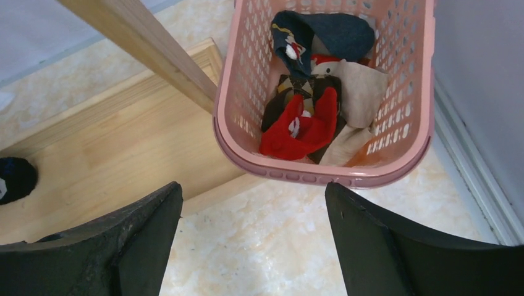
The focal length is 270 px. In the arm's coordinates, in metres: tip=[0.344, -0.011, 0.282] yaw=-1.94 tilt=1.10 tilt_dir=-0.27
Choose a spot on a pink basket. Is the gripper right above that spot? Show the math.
Pink basket: pixel (309, 176)
Where the gripper would land: (289, 201)
Offset right in the image ≈ 0.030 m
Offset up in the image ≈ 0.017 m
Image right, in the arm's axes = (cos(yaw), sin(yaw)) = (cos(-1.94), sin(-1.94)) = (-0.361, -0.933)
Image up, in the arm's axes = (-sin(yaw), cos(yaw)) = (0.933, -0.361)
Move = offset right * image right + offset up * image up = 0.030 * (-0.361, -0.933) + 0.017 * (0.933, -0.361) = (0.005, -0.034) m
Target = tip + move = (0.344, -0.011) + (0.005, -0.034) = (0.349, -0.045) m
Distance to move = sqrt(0.005^2 + (-0.034)^2) = 0.034 m
Lined up (within 0.02 m)? 0.034 >= 0.02, so no
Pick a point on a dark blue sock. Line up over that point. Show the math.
Dark blue sock: pixel (334, 33)
Where the gripper would land: (289, 201)
Offset right in the image ≈ 0.071 m
Offset up in the image ≈ 0.224 m
Image right, in the arm's axes = (cos(yaw), sin(yaw)) = (cos(-1.94), sin(-1.94)) = (-0.361, -0.933)
Image up, in the arm's axes = (-sin(yaw), cos(yaw)) = (0.933, -0.361)
Move = offset right * image right + offset up * image up = 0.071 * (-0.361, -0.933) + 0.224 * (0.933, -0.361) = (0.183, -0.147) m
Target = tip + move = (0.344, -0.011) + (0.183, -0.147) = (0.527, -0.158) m
Distance to move = sqrt(0.183^2 + (-0.147)^2) = 0.235 m
Lined up before moving (within 0.02 m)? 0.235 >= 0.02, so no
